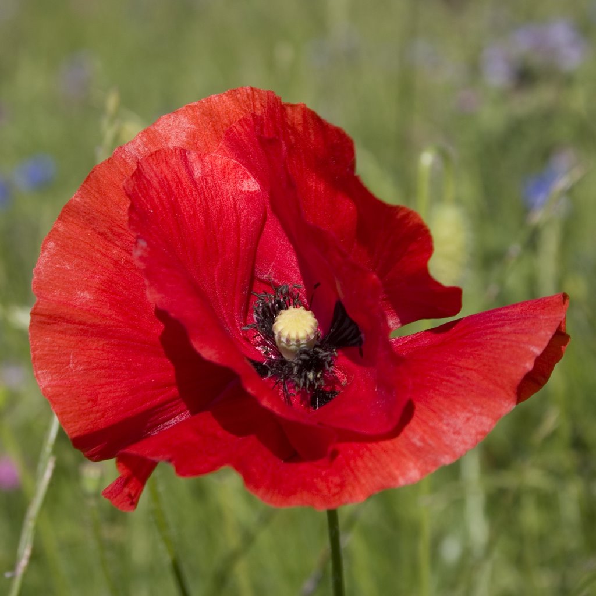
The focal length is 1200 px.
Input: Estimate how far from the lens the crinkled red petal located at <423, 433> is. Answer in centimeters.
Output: 15.3
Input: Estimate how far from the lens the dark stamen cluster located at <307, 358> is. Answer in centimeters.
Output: 18.4
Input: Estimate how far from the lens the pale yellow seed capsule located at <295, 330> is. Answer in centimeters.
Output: 17.9
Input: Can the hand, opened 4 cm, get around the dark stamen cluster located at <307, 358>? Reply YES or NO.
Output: YES
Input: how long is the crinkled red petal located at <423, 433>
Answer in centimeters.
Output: 6.2
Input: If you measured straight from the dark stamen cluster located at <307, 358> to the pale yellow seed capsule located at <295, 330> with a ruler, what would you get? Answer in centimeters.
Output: 0.7
